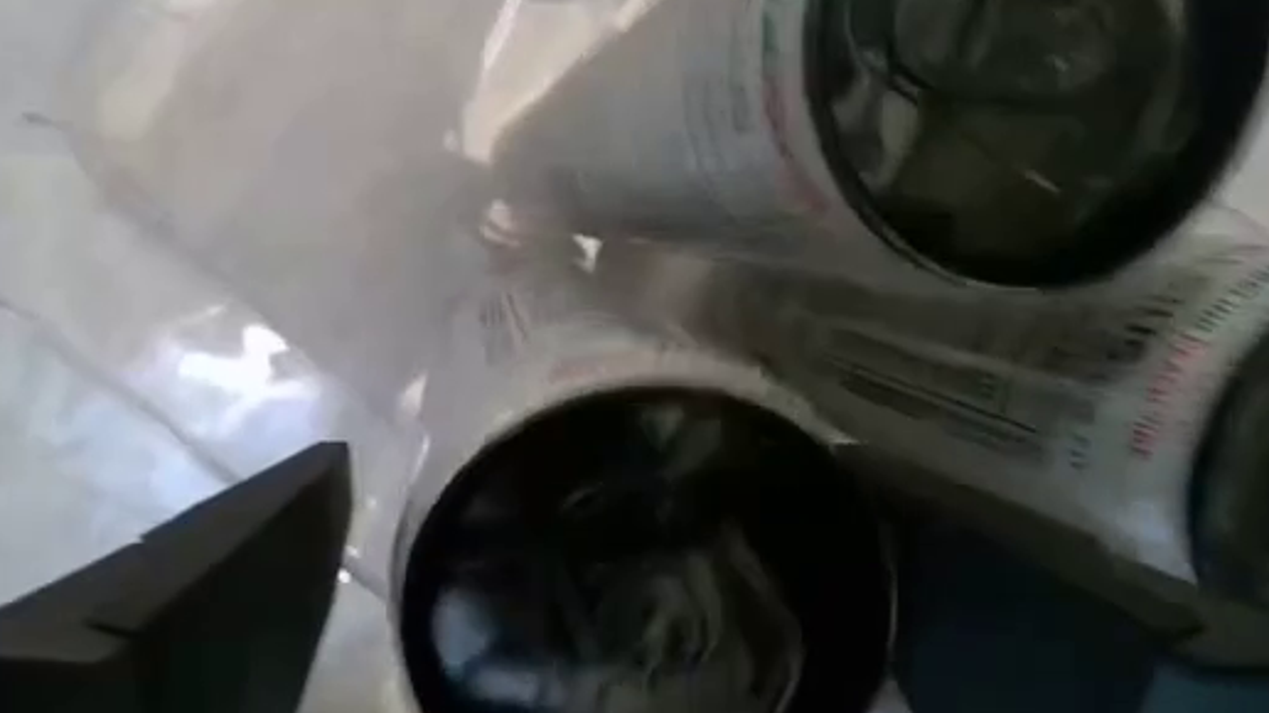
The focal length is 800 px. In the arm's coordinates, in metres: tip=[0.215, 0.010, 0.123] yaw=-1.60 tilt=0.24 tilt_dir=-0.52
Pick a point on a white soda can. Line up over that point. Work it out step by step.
White soda can: pixel (1105, 401)
Going straight down, the gripper lands at: (516, 349)
Error right in the image: about 0.063 m
Error up in the image: about 0.013 m, ignoring height (the point only appears below the landing spot because of the viewpoint)
Image right, in the arm's axes = (cos(yaw), sin(yaw)) = (cos(-1.60), sin(-1.60)) = (-0.029, -1.000)
Image up, in the arm's axes = (-sin(yaw), cos(yaw)) = (1.000, -0.029)
Move = error right * image right + error up * image up = 0.063 * (-0.029, -1.000) + 0.013 * (1.000, -0.029) = (0.011, -0.063) m
Target = tip + move = (0.215, 0.010) + (0.011, -0.063) = (0.226, -0.053) m
Distance to move = sqrt(0.011^2 + (-0.063)^2) = 0.064 m
Already lined up (within 0.02 m)? 0.064 >= 0.02, so no
